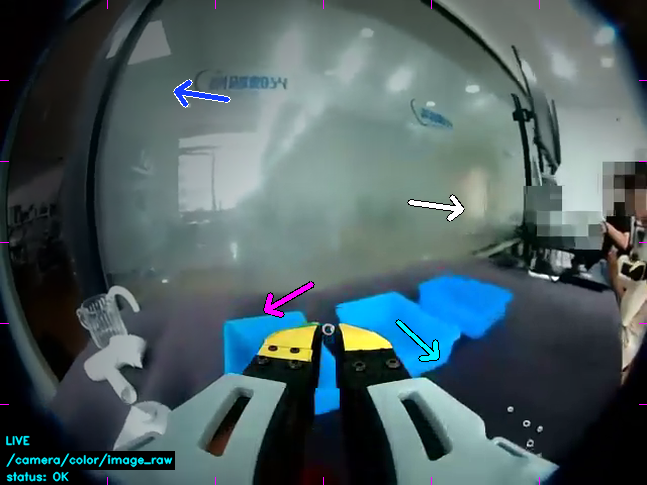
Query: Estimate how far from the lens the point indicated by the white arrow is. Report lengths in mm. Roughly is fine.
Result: 735 mm from the camera.
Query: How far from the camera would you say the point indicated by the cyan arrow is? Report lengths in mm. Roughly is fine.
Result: Roughly 219 mm from the viewpoint.
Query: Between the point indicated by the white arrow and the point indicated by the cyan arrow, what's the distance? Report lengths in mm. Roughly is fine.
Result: I'd say 696 mm.
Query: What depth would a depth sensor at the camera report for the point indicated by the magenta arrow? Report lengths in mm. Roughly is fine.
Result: Depth: 428 mm.
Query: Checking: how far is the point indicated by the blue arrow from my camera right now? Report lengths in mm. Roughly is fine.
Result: It's about 332 mm away.
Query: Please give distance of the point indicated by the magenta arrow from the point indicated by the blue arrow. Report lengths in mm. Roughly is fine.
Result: Around 575 mm, point to point.
